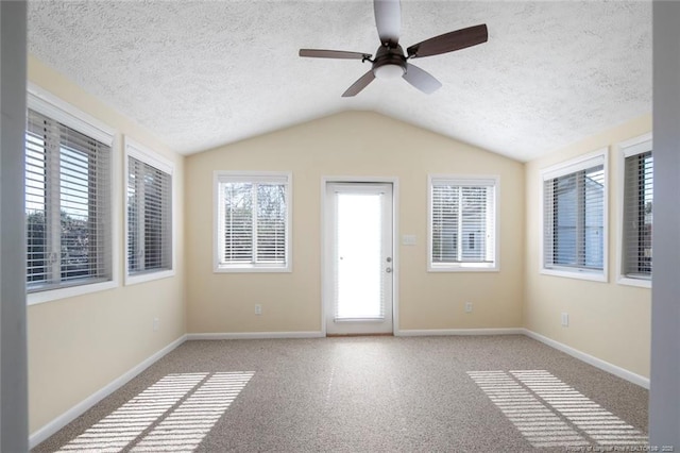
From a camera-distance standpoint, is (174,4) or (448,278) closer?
(174,4)

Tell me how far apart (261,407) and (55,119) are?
2.47 m

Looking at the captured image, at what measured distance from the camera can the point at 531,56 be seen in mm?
2732

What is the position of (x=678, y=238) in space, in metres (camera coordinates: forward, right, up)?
(0.56, 0.53, -0.02)

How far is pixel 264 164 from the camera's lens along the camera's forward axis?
456 centimetres

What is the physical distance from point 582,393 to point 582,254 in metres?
1.59

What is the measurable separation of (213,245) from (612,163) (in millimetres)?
4455

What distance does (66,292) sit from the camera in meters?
2.43

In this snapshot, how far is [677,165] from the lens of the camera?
1.84 ft

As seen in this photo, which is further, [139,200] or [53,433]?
[139,200]

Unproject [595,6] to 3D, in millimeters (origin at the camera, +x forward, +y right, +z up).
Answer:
(2139, 1542, 1324)

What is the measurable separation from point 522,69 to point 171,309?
428 centimetres

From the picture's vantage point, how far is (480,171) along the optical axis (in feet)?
15.6

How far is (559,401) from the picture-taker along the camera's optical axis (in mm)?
2760

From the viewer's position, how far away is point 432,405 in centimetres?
269

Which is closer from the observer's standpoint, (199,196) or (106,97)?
(106,97)

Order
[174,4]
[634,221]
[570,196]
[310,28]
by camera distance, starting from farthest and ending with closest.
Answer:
[570,196] → [634,221] → [310,28] → [174,4]

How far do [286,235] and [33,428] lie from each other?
292 centimetres

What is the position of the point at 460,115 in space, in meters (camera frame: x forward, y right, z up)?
(3.99, 1.36, 1.25)

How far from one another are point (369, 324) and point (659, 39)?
4413 mm

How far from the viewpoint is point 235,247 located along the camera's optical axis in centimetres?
459

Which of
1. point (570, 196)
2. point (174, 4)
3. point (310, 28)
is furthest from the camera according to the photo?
point (570, 196)

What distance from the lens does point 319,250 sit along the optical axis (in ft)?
15.0
